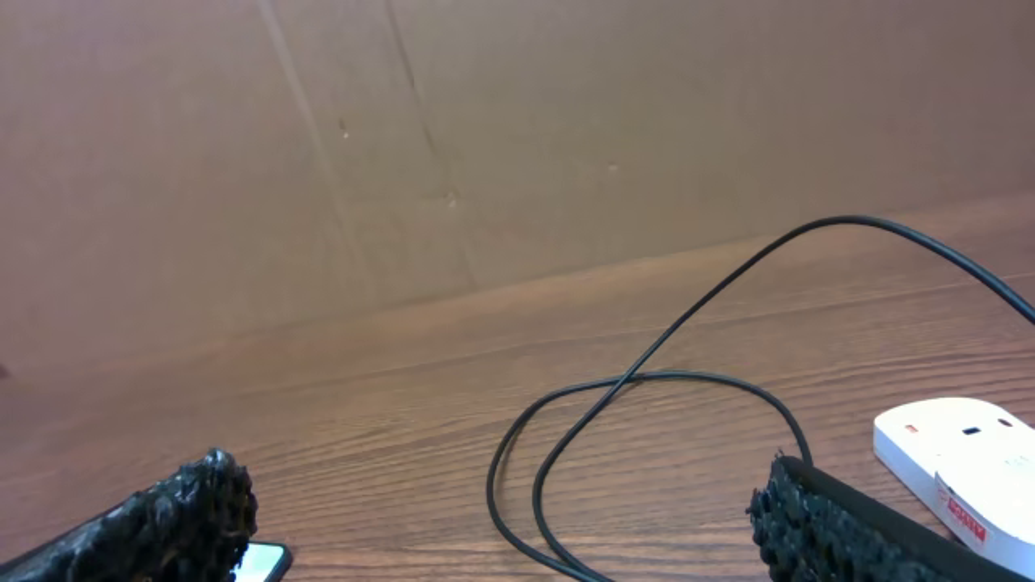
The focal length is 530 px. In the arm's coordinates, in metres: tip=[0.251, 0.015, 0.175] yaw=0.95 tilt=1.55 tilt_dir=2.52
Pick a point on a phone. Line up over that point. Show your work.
Phone: at (275, 555)
Going straight down, the gripper lands: below the picture
Error right in the picture ≈ -0.205 m
Error up in the picture ≈ 0.157 m
Picture right, in the arm's axes = (cos(yaw), sin(yaw)) = (cos(0.95), sin(0.95)) = (0.582, 0.813)
Picture up, in the arm's axes = (-sin(yaw), cos(yaw)) = (-0.813, 0.582)
Move = error right × picture right + error up × picture up = -0.205 × (0.582, 0.813) + 0.157 × (-0.813, 0.582) = (-0.247, -0.075) m
New position = tip + move = (0.251, 0.015) + (-0.247, -0.075) = (0.004, -0.060) m
Length of the move = √((-0.247)² + (-0.075)²) = 0.258 m
Lined up to begin with (within 0.02 m)? 0.258 ≥ 0.02, so no
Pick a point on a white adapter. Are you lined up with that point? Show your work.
White adapter: at (954, 445)
Going straight down, the gripper lands: below the picture
Error right in the picture ≈ 0.186 m
Error up in the picture ≈ 0.130 m
Picture right, in the arm's axes = (cos(yaw), sin(yaw)) = (cos(0.95), sin(0.95)) = (0.582, 0.813)
Picture up, in the arm's axes = (-sin(yaw), cos(yaw)) = (-0.813, 0.582)
Move = error right × picture right + error up × picture up = 0.186 × (0.582, 0.813) + 0.130 × (-0.813, 0.582) = (0.003, 0.227) m
New position = tip + move = (0.251, 0.015) + (0.003, 0.227) = (0.254, 0.242) m
Length of the move = √(0.003² + 0.227²) = 0.227 m
Lined up (within 0.02 m)? 0.227 ≥ 0.02, so no
